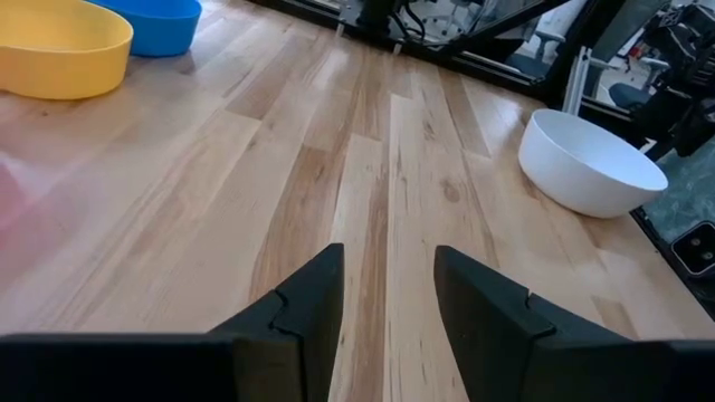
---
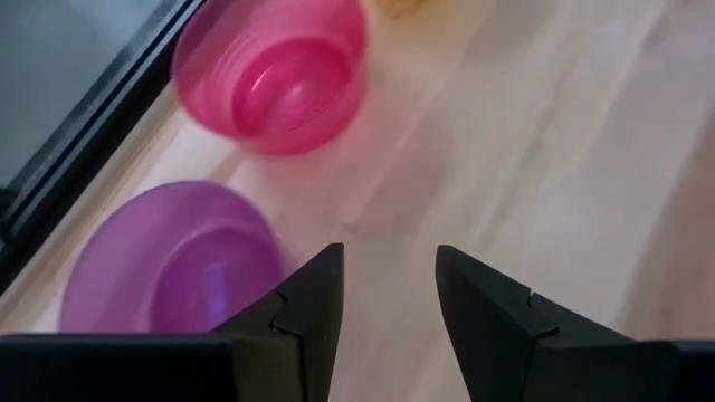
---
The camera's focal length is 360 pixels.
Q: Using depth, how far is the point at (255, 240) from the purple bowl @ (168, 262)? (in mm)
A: 59
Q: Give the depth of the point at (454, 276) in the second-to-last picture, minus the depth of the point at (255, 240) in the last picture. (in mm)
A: -140
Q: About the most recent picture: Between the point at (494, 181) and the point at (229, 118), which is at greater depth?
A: point at (229, 118)
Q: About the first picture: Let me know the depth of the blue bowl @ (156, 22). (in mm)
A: 355
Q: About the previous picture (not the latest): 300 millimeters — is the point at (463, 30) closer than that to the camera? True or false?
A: False.
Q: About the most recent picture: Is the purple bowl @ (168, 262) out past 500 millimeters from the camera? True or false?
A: False.
